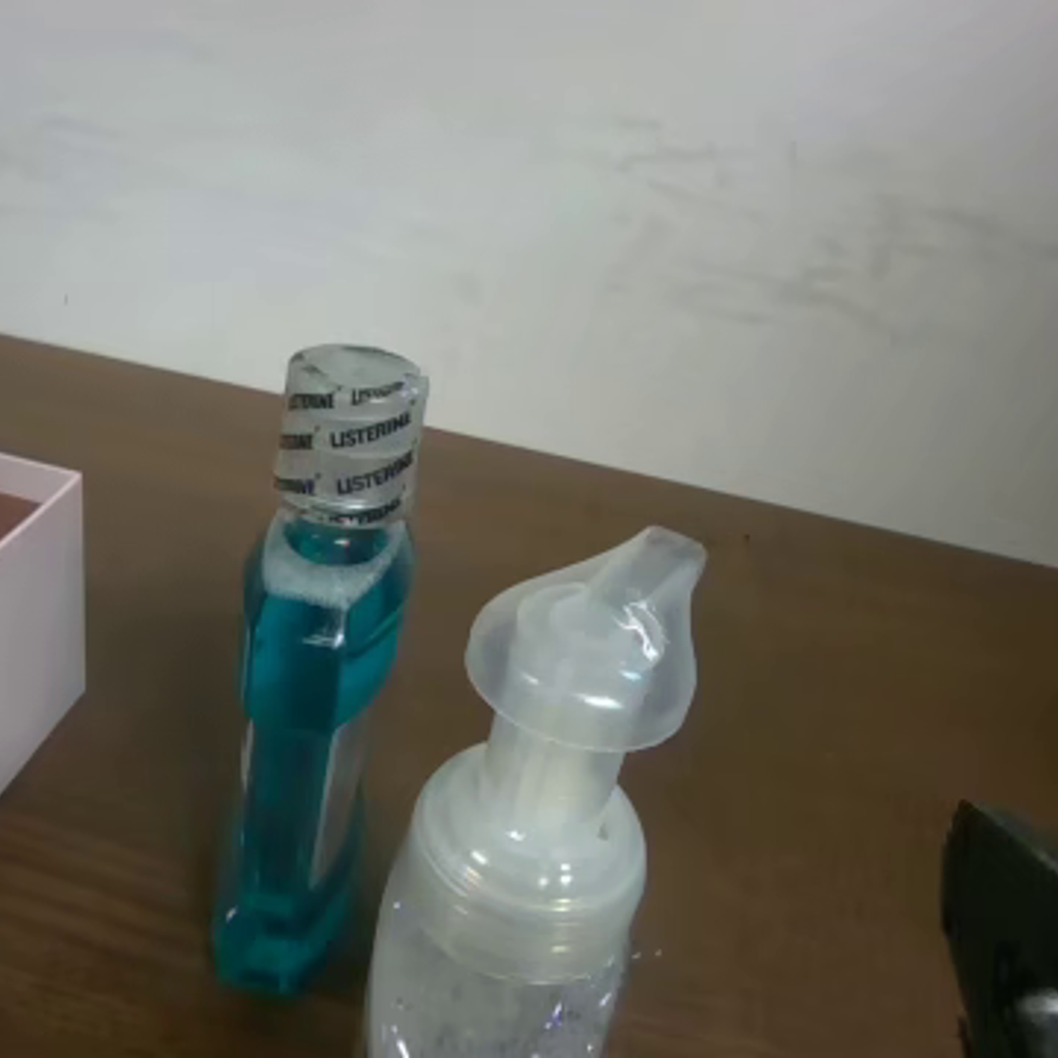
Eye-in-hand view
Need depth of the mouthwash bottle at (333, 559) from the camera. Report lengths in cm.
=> Approx. 20.9 centimetres.
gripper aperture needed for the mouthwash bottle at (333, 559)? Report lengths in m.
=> Approx. 0.031 metres.
